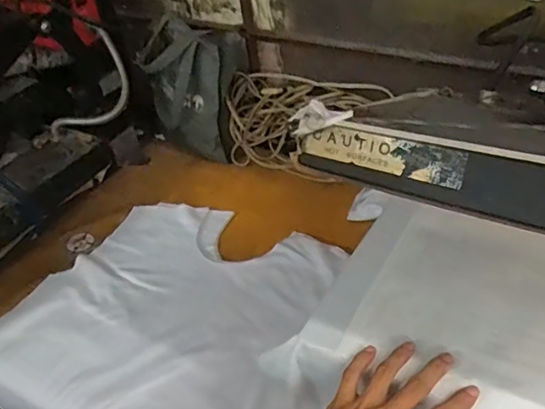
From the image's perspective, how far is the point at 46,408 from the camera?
0.748 metres

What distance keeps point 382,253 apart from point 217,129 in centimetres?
65.0

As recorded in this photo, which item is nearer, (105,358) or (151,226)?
(105,358)

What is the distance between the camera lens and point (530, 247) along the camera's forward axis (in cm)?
54.9

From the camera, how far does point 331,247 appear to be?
92.8cm

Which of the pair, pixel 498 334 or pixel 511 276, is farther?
pixel 511 276

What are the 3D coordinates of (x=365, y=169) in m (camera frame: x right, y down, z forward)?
(0.068, -0.024, 0.372)

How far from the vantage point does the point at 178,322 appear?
830 millimetres

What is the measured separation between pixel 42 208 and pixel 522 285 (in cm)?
77.8

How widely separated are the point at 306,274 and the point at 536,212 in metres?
0.418

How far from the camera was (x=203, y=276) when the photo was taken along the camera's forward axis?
0.903 metres

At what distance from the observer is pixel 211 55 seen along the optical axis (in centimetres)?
105.5

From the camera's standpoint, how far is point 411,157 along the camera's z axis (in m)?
0.351

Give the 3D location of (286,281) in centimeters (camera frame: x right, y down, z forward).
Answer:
(2.5, 13.3, 86.6)

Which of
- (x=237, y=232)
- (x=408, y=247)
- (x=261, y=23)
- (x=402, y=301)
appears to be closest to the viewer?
(x=402, y=301)

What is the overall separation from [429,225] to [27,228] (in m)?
0.681

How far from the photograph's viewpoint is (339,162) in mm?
379

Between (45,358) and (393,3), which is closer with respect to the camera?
(45,358)

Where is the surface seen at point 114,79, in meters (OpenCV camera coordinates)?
(-0.334, -0.263, 1.147)

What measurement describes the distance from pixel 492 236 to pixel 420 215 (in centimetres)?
8.9

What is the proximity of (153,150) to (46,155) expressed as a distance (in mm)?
300

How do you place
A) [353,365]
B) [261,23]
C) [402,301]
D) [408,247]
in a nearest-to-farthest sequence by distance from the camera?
[353,365] < [402,301] < [408,247] < [261,23]

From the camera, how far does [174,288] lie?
0.901 m
